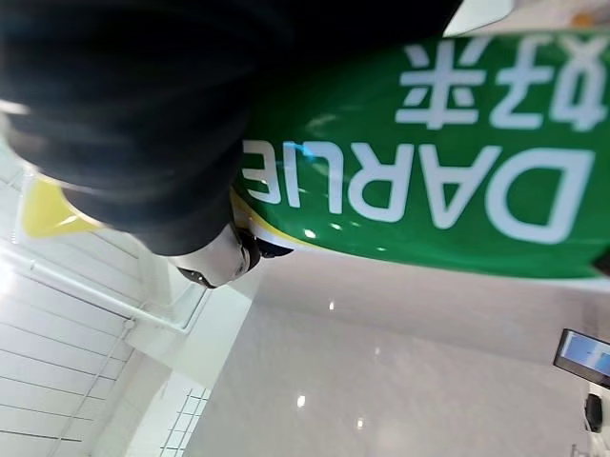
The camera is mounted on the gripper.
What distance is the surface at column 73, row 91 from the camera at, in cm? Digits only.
5.0
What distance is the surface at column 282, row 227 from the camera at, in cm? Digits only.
10.1
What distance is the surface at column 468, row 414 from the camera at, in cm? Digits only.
104.8
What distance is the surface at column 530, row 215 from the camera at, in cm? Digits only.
7.6
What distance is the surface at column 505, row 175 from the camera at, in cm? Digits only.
7.5
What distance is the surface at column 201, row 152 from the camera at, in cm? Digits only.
6.7
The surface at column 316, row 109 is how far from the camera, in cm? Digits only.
8.2
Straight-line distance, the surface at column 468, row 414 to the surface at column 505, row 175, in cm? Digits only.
128.2
